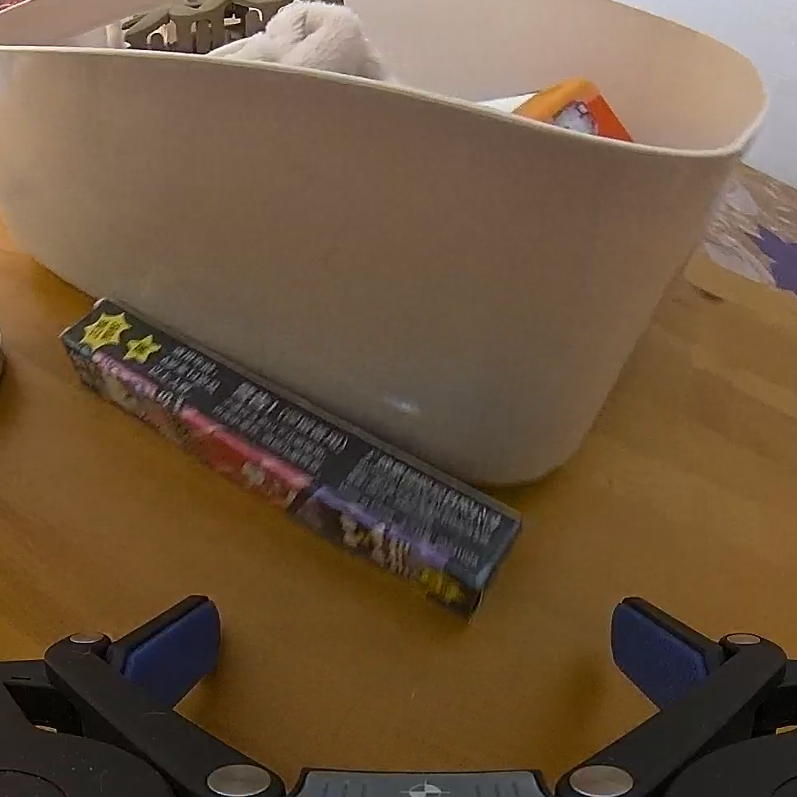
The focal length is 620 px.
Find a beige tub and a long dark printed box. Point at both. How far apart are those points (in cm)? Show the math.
Beige tub: pixel (345, 229), depth: about 12.8 cm
Long dark printed box: pixel (289, 450), depth: about 15.5 cm
Difference in the image plane: about 5.1 cm
Depth difference = 15.5 - 12.8 = 2.7 cm
Total distance = sqrt(difference in the image plane^2 + depth difference^2) = sqrt(5.1^2 + 2.7^2) = 5.8 cm
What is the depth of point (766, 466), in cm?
19.6
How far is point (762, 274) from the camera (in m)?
0.280
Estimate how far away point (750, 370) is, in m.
0.227
